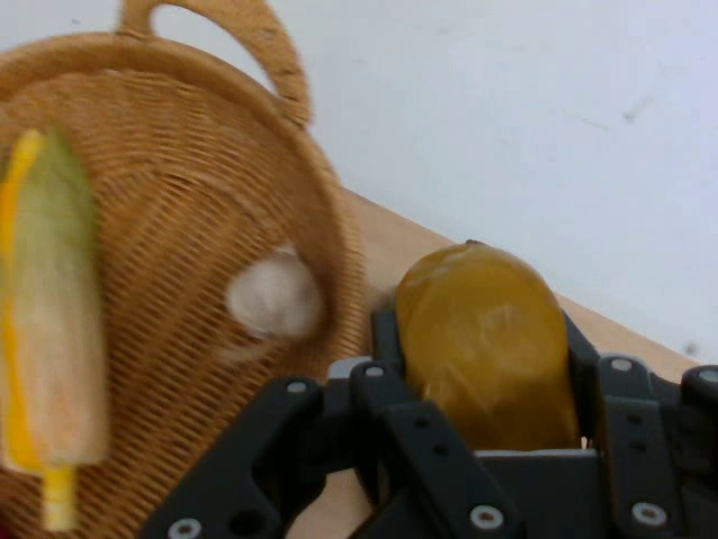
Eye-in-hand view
1. Is the yellow-brown fruit at (x=488, y=343) nearer the camera than point (x=286, y=201), or is it the reverse?
yellow-brown fruit at (x=488, y=343)
2. Is the mushroom at (x=274, y=298) nearer the camera than point (x=191, y=121), or is it the reverse?
mushroom at (x=274, y=298)
3. Is point (x=608, y=93) nearer the camera than point (x=439, y=423), or is it the reverse?
point (x=439, y=423)
4. Is point (x=463, y=168) nearer the camera than point (x=51, y=482), or is it the reverse?
point (x=51, y=482)
5. Has point (x=427, y=453) got more than 6.3 centimeters of space between it and the camera? Answer yes or no.
Yes.
